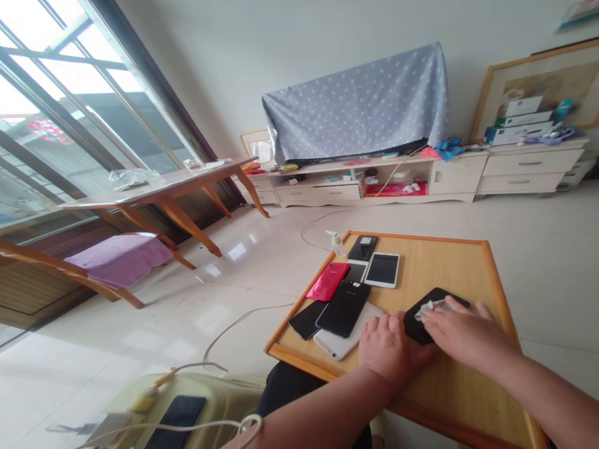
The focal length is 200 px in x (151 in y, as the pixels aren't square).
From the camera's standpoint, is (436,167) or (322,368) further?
(436,167)

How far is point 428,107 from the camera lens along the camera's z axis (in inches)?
50.88

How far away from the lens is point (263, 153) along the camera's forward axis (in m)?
4.820

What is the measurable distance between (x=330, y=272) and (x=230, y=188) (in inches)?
100.11

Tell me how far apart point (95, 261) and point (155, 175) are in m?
0.978

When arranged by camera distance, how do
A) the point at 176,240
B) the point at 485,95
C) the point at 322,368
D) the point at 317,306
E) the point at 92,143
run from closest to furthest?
the point at 322,368 → the point at 317,306 → the point at 485,95 → the point at 92,143 → the point at 176,240

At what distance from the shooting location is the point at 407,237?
644mm

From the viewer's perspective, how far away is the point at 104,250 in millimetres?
1488

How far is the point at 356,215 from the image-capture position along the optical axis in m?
1.754

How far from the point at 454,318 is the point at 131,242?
5.919 ft

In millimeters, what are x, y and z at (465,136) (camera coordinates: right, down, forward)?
(1354, -952, 1510)

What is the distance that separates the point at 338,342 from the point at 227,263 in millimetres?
1601

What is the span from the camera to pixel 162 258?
1.487 m

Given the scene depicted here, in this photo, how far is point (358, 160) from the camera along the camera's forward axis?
177.9cm

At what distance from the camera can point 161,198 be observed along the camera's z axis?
132.4cm

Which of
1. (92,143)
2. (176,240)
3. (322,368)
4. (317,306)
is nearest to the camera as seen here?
(322,368)

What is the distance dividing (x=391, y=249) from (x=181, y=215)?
4.885 feet

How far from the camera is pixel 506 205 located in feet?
4.498

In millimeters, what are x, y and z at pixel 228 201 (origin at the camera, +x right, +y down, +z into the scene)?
(-946, -416, 2857)

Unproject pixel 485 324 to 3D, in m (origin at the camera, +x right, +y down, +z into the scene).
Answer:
(0.276, 0.198, 0.257)

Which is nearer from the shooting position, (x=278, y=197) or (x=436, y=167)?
(x=436, y=167)

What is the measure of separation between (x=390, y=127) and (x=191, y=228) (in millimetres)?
1847

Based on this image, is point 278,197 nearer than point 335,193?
No
